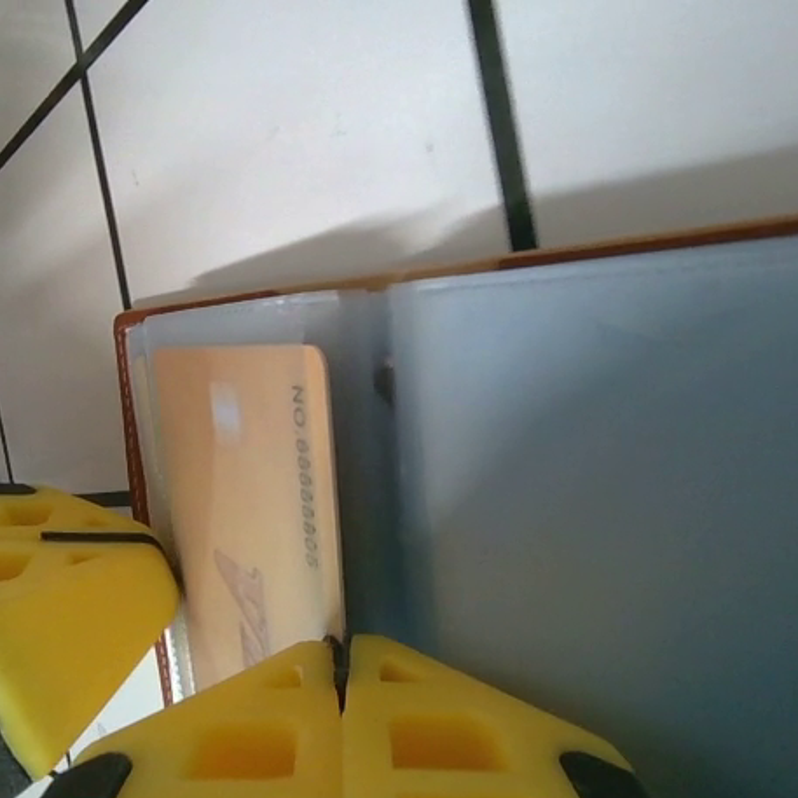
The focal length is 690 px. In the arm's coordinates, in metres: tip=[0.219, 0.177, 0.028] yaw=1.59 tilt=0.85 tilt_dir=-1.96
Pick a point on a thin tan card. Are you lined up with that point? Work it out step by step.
Thin tan card: pixel (245, 419)
Where the gripper would land if lowered vertically: (432, 634)
Gap right in the image ≈ -0.022 m
Gap up in the image ≈ 0.033 m
Image right, in the arm's axes = (cos(yaw), sin(yaw)) = (cos(1.59), sin(1.59)) = (-0.019, 1.000)
Image up, in the arm's axes = (-sin(yaw), cos(yaw)) = (-1.000, -0.019)
Move = gap right * image right + gap up * image up = -0.022 * (-0.019, 1.000) + 0.033 * (-1.000, -0.019) = (-0.033, -0.023) m
Target = tip + move = (0.219, 0.177) + (-0.033, -0.023) = (0.186, 0.154) m
Distance to move = sqrt((-0.033)^2 + (-0.023)^2) = 0.040 m
Lined up (within 0.02 m)? 0.040 >= 0.02, so no
